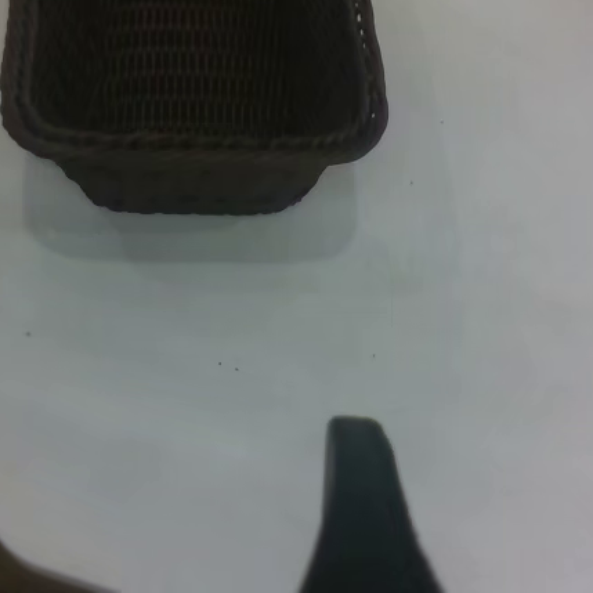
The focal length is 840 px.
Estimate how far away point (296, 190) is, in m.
0.472
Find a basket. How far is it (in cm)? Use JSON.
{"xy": [198, 68], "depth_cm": 56.4}
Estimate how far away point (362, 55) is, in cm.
43.3
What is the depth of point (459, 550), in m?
0.421
